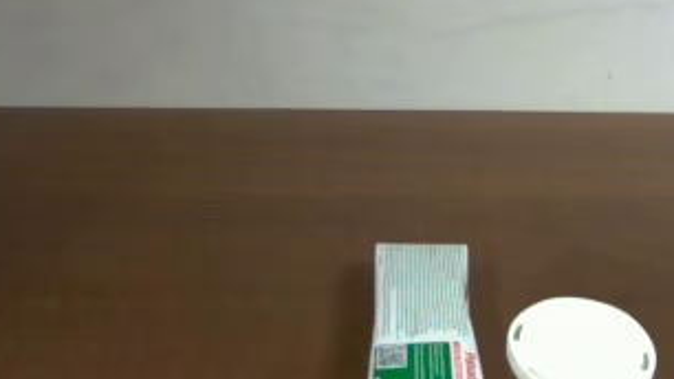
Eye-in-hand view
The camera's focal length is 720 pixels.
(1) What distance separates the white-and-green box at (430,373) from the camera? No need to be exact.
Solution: Approx. 30 cm.
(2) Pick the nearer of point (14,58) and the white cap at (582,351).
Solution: The white cap at (582,351).
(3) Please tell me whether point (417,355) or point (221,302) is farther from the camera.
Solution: Point (221,302).
